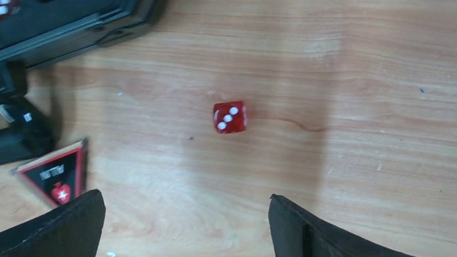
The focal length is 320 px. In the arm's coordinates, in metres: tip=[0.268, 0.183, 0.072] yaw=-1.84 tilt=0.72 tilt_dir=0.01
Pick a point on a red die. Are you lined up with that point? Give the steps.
Red die: at (229, 117)
Going straight down, the gripper lands at: (210, 171)
Gap right in the picture ~ 0.015 m
Gap up in the picture ~ 0.036 m
Picture right, in the arm's axes = (cos(yaw), sin(yaw)) = (cos(-1.84), sin(-1.84)) = (-0.266, -0.964)
Picture up, in the arm's axes = (-sin(yaw), cos(yaw)) = (0.964, -0.266)
Move = gap right * picture right + gap up * picture up = 0.015 * (-0.266, -0.964) + 0.036 * (0.964, -0.266) = (0.031, -0.024) m
Target = tip + move = (0.268, 0.183) + (0.031, -0.024) = (0.299, 0.159) m
Distance to move = sqrt(0.031**2 + (-0.024)**2) = 0.039 m
Lined up (within 0.02 m)? 0.039 >= 0.02, so no
